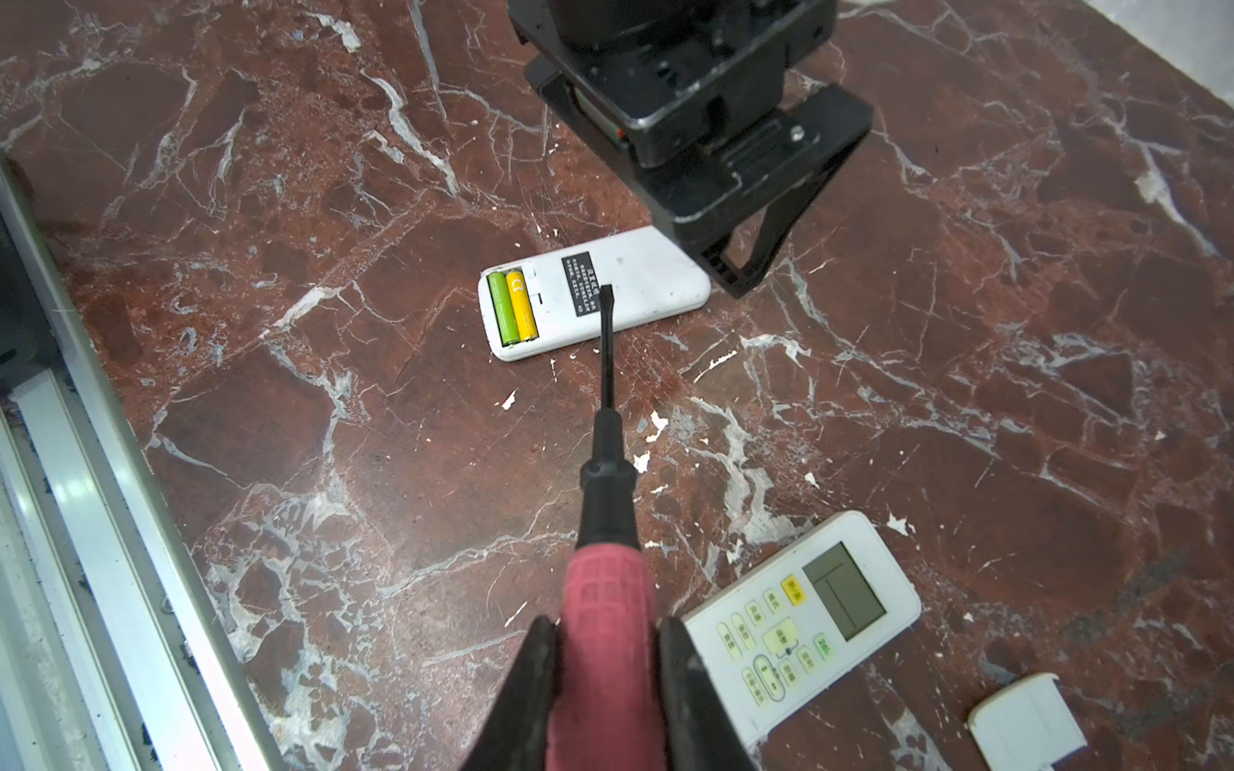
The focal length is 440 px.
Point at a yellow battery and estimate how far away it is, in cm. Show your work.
Pixel: (520, 301)
Opposite edges: (513, 271), (530, 340)
Apparent span = √((530 - 513)² + (340 - 271)²) = 71 px
Actual span ≈ 4.2 cm
Distance from the camera = focal length · actual span / apparent span = 440 · 4.2 / 71 = 26.0 cm
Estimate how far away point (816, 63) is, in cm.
32.0
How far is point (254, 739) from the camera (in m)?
0.209
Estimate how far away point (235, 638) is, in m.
0.221
